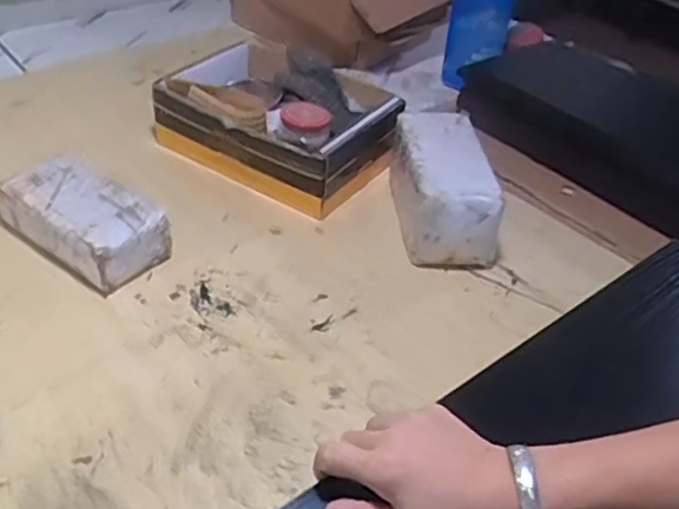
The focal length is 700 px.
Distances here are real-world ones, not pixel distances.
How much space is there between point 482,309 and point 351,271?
162 millimetres

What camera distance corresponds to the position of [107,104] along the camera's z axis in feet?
3.96

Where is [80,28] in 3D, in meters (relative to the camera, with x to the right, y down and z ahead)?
(-0.563, -0.492, 1.496)

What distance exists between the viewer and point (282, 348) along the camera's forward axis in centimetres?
75.4

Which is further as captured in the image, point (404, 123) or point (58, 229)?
point (404, 123)

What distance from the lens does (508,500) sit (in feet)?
1.37

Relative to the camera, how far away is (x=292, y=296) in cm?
81.9

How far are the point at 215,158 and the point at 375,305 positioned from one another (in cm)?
38.1

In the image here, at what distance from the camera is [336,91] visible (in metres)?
1.12

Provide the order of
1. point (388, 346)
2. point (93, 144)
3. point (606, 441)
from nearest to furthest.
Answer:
point (606, 441) < point (388, 346) < point (93, 144)

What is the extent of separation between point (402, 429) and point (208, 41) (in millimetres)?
1161

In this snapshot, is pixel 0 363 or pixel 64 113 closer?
pixel 0 363

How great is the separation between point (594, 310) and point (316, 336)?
29.7 cm

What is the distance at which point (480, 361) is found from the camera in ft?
2.53

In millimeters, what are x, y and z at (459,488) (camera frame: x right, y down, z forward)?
(71, 140, 420)

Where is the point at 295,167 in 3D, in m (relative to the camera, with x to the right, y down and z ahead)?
(-0.059, -0.116, 0.933)

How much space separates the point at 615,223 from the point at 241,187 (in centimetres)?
55.8

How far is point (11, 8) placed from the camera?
1414mm

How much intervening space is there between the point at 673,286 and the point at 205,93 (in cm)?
66.8

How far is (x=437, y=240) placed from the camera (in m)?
0.84

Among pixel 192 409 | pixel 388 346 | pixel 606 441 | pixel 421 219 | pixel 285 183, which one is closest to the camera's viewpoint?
pixel 606 441

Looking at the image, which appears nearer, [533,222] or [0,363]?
[0,363]

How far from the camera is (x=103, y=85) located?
1250mm
